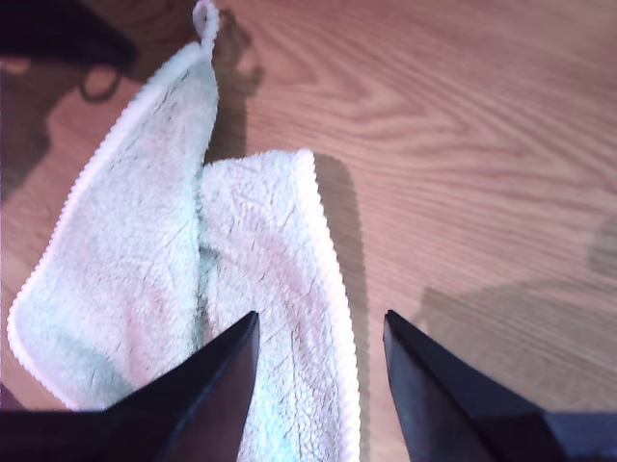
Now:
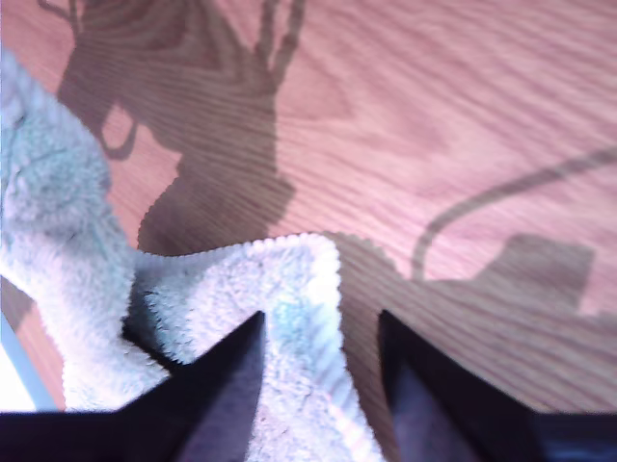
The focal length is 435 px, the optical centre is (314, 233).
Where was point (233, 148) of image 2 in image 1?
[226, 105]
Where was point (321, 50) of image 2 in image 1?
[295, 50]
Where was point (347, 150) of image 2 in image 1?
[311, 101]
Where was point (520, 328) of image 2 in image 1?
[407, 179]
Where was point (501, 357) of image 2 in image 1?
[398, 195]
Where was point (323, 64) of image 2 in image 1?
[296, 57]
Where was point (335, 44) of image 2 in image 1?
[304, 47]
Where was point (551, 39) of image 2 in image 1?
[415, 49]
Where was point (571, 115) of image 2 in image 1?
[424, 80]
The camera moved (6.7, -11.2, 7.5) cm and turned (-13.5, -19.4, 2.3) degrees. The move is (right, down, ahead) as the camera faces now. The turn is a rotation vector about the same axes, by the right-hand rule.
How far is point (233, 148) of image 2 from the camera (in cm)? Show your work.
In image 1: (226, 105)
Lens distortion: small
With the camera's turn undone = (226, 105) rotated by (13.5, 19.4, -2.3) degrees = (366, -14)
Shift in y = -14 - 148 = -162 px
Pixels from centre = -14 - 233 = -247 px
Depth = (focal length × move down - pixels from centre × move ahead) / shift = (435 × (-11.2) - (-247) × 7.5) / (-162) = (-4872 - (-1852.5)) / (-162) = -3019.5 / (-162) = 18.6 cm
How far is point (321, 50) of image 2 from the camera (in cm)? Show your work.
In image 1: (295, 50)
Lens distortion: small
With the camera's turn undone = (295, 50) rotated by (13.5, 19.4, -2.3) degrees = (444, -102)
Shift in y = -102 - 50 = -152 px
Pixels from centre = -102 - 233 = -335 px
Depth = (focal length × move down - pixels from centre × move ahead) / shift = (435 × (-11.2) - (-335) × 7.5) / (-152) = (-4872 - (-2512.5)) / (-152) = -2359.5 / (-152) = 15.5 cm
